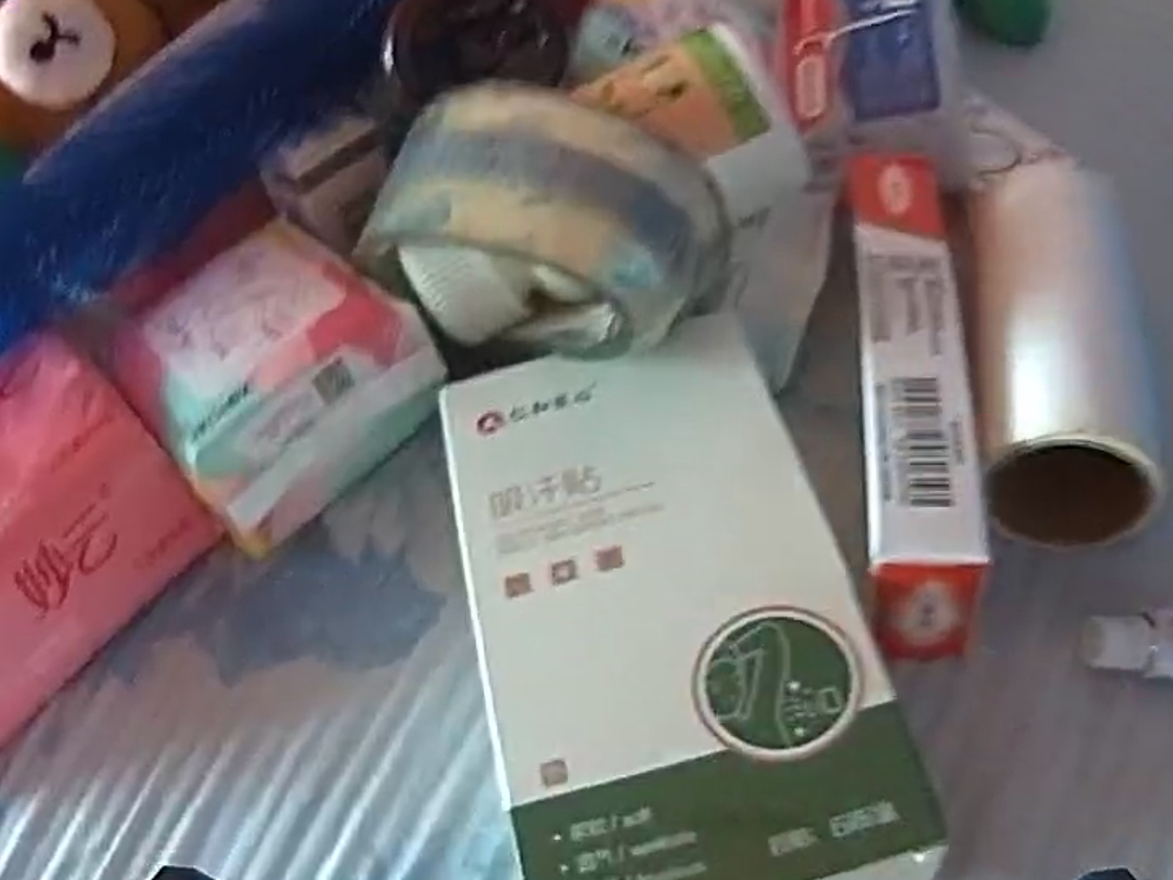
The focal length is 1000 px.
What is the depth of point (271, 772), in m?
0.22
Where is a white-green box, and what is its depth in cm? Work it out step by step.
Location: (705, 754)
Edges: (486, 691), (857, 598)
Apparent span = sqrt((857 - 486)^2 + (691 - 598)^2) = 382 px
True span: about 7.4 cm
Depth = focal length * true span / apparent span = 1000 * 7.4 / 382 = 19.4 cm
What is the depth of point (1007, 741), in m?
0.20
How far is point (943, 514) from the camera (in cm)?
19.2
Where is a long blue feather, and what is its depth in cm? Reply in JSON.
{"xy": [283, 55], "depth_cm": 25.5}
